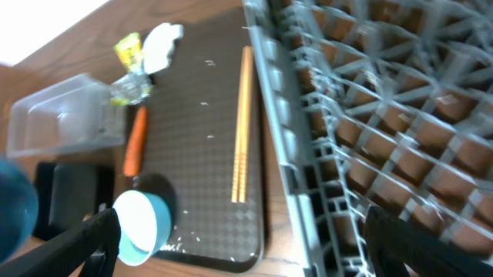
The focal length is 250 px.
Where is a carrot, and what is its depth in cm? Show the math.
Location: (132, 165)
Endpoints: (130, 176), (141, 106)
Size in pixels = sqrt((141 - 130)^2 + (176 - 106)^2) = 71 px
Real size ≈ 13.6 cm
Depth = focal length * real size / size in pixels = 250 * 13.6 / 71 = 47.9 cm
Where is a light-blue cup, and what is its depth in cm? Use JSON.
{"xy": [141, 208], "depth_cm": 44.5}
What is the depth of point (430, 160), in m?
0.258
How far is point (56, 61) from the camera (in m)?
0.724
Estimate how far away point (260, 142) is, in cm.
37.0
